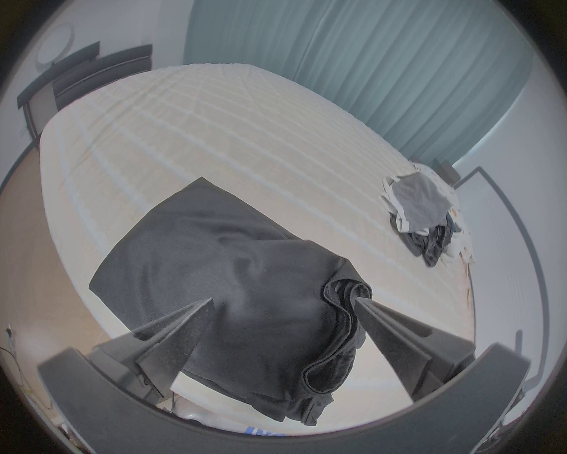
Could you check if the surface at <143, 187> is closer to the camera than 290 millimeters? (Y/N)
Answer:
Y
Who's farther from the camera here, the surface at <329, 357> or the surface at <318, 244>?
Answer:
The surface at <318, 244>
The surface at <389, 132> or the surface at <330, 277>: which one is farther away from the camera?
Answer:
The surface at <389, 132>
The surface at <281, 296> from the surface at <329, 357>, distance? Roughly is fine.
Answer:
94 millimeters
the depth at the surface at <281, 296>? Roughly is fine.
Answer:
163 millimeters
